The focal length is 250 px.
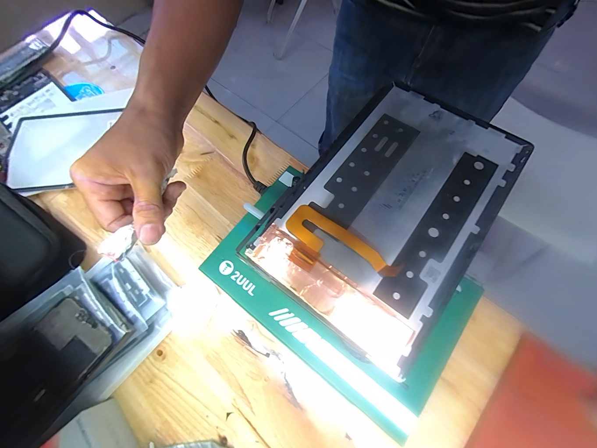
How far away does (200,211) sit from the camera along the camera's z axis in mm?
371

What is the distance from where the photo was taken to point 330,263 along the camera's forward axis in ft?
0.647

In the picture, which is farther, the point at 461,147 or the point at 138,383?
the point at 138,383

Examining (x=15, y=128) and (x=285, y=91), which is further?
(x=285, y=91)

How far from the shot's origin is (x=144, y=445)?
272 millimetres

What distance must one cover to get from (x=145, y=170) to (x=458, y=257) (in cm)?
25.4

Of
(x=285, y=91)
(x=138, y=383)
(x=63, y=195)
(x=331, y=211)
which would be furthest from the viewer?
(x=285, y=91)

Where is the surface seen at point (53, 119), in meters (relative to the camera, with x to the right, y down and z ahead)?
(-0.413, -0.176, 0.423)

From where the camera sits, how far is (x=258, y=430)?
272mm

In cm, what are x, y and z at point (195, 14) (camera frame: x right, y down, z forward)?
(-11.0, -22.4, 26.9)

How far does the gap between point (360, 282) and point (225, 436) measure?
0.237m

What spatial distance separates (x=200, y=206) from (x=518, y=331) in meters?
0.432

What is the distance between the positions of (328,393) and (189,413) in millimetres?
158

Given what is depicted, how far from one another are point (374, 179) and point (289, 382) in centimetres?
24.2

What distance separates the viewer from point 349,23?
0.438 metres

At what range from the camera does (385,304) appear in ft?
0.602

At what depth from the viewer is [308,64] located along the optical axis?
166.6 cm

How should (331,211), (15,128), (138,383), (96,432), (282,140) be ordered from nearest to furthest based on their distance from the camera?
(331,211), (96,432), (138,383), (15,128), (282,140)

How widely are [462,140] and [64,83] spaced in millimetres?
656

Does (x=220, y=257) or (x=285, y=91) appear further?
(x=285, y=91)

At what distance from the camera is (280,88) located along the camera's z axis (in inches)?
63.71

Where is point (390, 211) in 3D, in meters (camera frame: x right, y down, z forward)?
(0.077, -0.010, 0.211)

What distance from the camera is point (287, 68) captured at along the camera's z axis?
1609 mm
